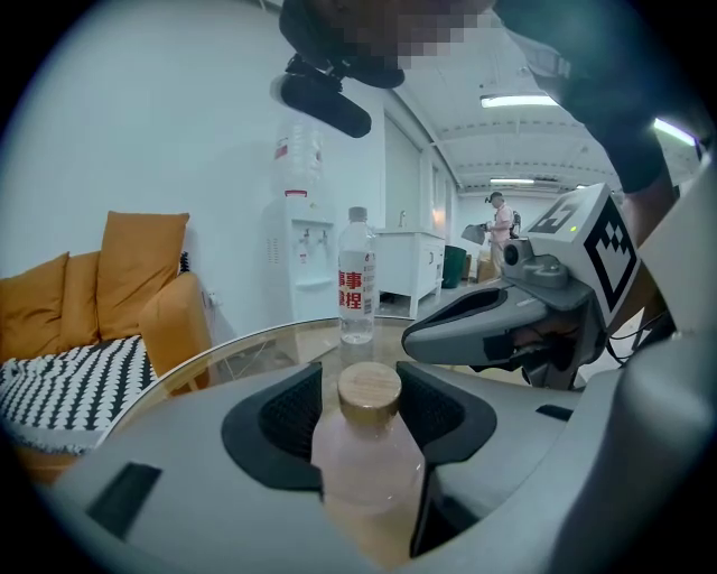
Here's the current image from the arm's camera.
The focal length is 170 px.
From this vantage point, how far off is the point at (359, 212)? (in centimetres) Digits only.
26.7
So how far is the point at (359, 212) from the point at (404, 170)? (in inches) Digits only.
112.6
